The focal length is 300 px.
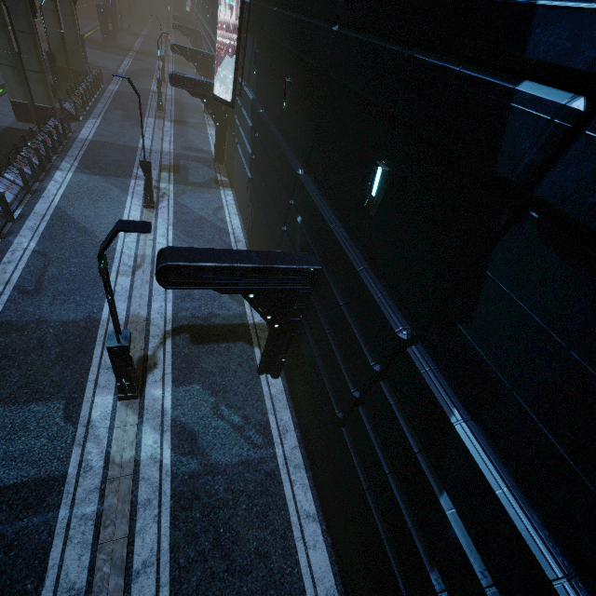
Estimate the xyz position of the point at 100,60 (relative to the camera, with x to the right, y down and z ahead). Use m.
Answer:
(-22.95, -27.60, 34.56)

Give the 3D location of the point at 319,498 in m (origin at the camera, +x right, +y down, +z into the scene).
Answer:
(0.58, 5.34, 7.93)

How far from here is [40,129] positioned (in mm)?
17109

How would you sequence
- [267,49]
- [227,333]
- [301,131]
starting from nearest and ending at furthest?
[301,131] → [227,333] → [267,49]

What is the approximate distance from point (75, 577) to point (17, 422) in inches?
155

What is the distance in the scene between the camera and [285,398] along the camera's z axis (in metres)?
9.88

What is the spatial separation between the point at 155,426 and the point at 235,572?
13.0ft

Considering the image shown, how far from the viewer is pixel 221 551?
22.1 ft

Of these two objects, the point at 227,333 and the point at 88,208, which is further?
the point at 88,208

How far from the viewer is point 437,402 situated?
3.99m

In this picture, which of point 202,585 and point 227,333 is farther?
point 227,333

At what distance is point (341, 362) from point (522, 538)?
381 centimetres

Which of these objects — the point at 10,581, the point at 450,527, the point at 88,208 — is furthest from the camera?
the point at 88,208

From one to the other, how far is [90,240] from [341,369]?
40.9ft

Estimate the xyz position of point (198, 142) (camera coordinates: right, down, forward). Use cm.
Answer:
(-799, -1250, 2402)

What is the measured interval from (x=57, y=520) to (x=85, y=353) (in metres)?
4.39

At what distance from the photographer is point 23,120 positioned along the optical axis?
1884 centimetres

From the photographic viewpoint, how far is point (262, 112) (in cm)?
1231

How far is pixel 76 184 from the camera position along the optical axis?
51.0 ft

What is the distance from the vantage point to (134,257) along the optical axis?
1284 centimetres

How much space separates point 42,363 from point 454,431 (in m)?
10.7

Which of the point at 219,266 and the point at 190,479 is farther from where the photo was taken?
the point at 190,479

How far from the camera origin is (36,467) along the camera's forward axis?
6980 millimetres
